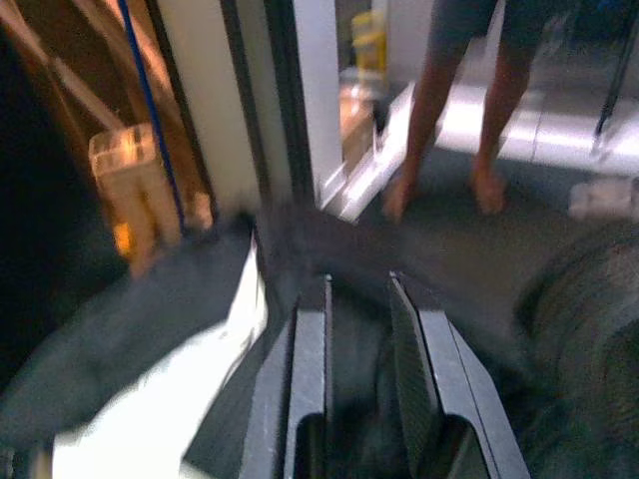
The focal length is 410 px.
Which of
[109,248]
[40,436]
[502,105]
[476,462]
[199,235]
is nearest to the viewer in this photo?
[476,462]

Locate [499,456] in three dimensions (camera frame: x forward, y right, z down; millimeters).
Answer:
(62, 28, 34)

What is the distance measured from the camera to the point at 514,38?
105.4 centimetres

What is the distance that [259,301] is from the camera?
0.294 metres

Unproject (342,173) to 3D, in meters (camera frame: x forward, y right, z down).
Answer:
(1.352, 0.085, -0.212)

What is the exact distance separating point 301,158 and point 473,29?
22.27 inches

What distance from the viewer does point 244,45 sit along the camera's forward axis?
86.8 centimetres

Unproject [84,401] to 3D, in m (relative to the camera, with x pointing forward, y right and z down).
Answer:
(0.277, -0.160, 0.113)

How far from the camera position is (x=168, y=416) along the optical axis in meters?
0.246

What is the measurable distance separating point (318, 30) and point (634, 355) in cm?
96.6

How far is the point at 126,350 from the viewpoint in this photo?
0.279 metres

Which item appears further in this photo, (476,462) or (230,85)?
(230,85)

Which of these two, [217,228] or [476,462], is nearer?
[476,462]

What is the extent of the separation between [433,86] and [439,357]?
121.1 centimetres

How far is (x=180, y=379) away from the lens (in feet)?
0.848

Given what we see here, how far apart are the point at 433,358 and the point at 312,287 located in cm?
3.4

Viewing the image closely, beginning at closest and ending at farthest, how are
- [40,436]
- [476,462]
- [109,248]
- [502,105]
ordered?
1. [476,462]
2. [40,436]
3. [109,248]
4. [502,105]

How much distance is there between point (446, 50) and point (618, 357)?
3.080 ft

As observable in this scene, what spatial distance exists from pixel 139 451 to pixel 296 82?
0.931 metres

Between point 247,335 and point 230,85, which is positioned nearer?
point 247,335

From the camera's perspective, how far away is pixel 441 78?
113.9 cm

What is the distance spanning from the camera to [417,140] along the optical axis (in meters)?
1.261

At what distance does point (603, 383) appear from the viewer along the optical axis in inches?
15.82
